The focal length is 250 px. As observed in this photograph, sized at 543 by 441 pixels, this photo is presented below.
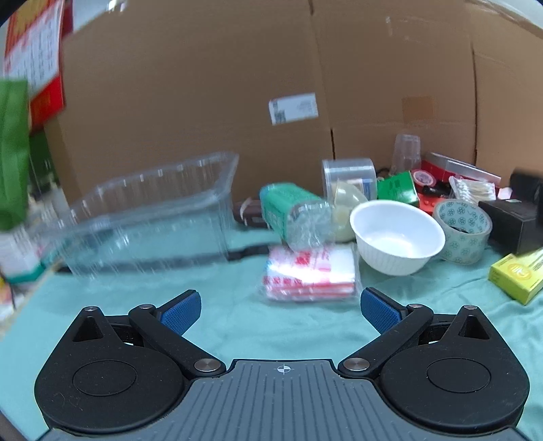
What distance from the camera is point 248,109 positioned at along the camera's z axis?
0.396 metres

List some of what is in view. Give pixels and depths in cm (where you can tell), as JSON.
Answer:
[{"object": "patterned tape roll", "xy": [463, 231]}, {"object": "red-and-white plastic packet", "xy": [311, 275], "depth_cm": 25.0}, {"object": "teal cloth", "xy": [237, 325], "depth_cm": 24.2}, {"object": "green label", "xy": [295, 211], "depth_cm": 26.1}, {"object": "yellow box", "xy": [517, 273]}, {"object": "green box", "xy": [397, 188], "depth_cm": 35.3}]

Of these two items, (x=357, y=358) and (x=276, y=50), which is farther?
(x=276, y=50)

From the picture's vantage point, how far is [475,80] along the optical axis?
1.107 ft

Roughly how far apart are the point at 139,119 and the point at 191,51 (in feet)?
0.538

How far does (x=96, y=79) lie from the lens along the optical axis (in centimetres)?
34.6

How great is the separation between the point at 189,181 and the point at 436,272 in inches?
16.39

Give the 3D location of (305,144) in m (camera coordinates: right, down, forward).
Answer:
(0.041, -0.151, 0.428)

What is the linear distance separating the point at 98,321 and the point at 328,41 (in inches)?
17.98

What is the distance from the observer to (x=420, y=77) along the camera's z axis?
1.156 ft

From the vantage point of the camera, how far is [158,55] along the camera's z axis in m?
0.336

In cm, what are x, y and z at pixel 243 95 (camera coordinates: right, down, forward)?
(-6.6, -22.8, 38.3)

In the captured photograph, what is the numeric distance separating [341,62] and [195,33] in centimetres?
25.6

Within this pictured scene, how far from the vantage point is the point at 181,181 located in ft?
1.426

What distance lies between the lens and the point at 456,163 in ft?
1.090

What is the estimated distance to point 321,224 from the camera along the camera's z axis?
27.2cm

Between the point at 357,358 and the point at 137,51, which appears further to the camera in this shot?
the point at 137,51

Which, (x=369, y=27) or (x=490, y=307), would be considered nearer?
(x=490, y=307)
